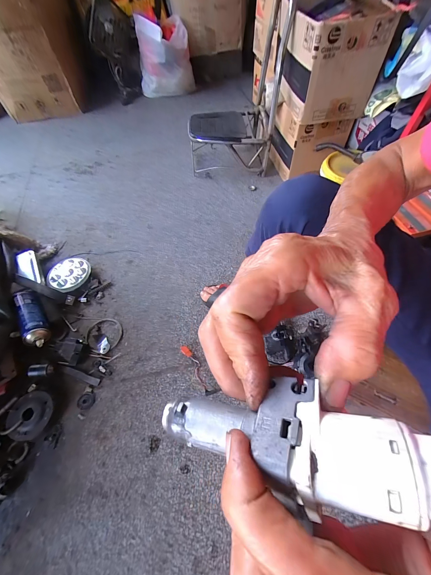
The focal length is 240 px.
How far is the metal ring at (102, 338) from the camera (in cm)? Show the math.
Edges: (119, 321), (91, 349)
Actual size ≈ 11.3 cm
Size in pixels = √((119 − 91)² + (349 − 321)²) = 40 px
Distance = focal length × actual size / size in pixels = 240 × 11.3 / 40 = 67.8 cm
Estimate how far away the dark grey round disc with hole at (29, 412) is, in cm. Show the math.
Edges: (47, 392), (11, 439)
Actual size ≈ 14.2 cm
Size in pixels = √((47 − 11)² + (439 − 392)²) = 59 px
Distance = focal length × actual size / size in pixels = 240 × 14.2 / 59 = 57.8 cm
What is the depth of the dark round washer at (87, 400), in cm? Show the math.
Edges: (86, 392), (86, 410)
Actual size ≈ 4.6 cm
Size in pixels = 410 − 392 = 18 px
Distance = focal length × actual size / size in pixels = 240 × 4.6 / 18 = 61.3 cm
